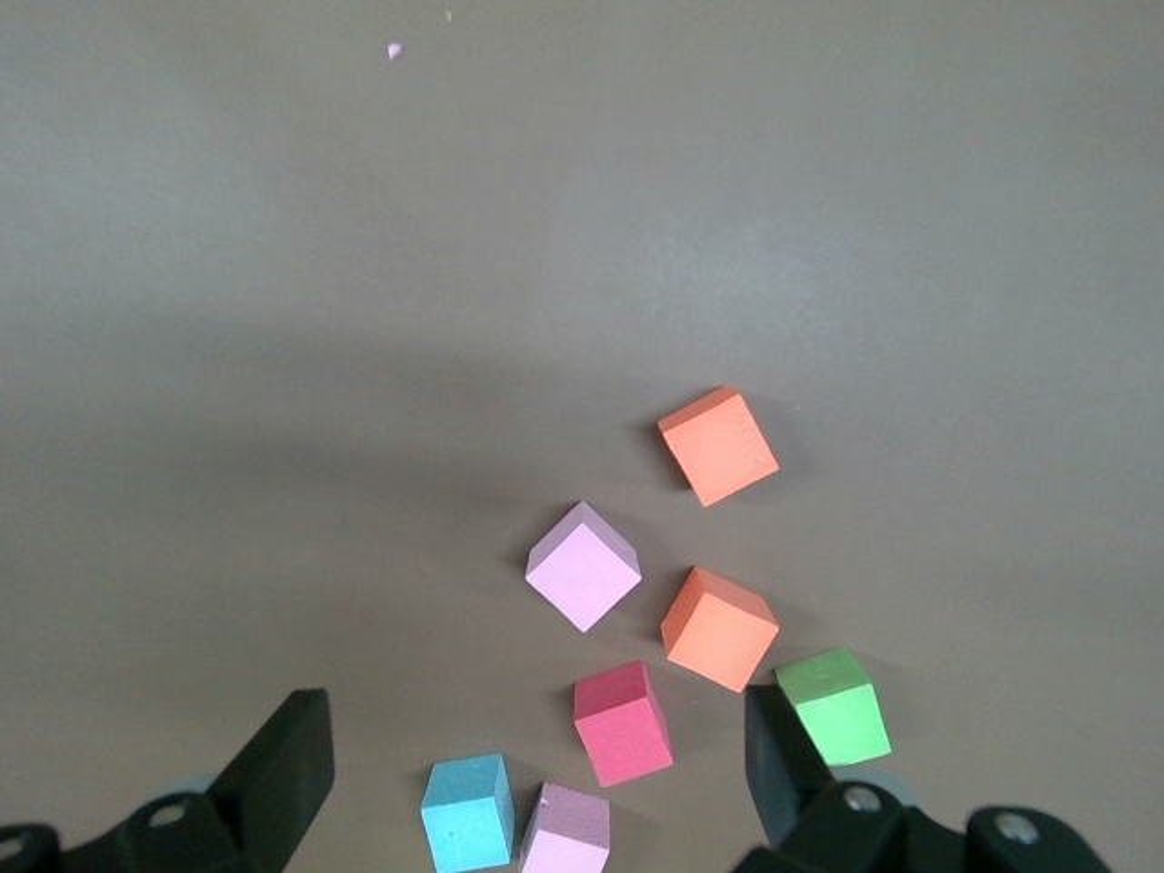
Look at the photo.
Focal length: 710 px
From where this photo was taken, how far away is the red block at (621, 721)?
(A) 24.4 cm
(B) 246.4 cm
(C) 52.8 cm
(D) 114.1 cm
(C) 52.8 cm
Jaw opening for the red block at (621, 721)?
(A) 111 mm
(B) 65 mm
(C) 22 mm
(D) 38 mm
(B) 65 mm
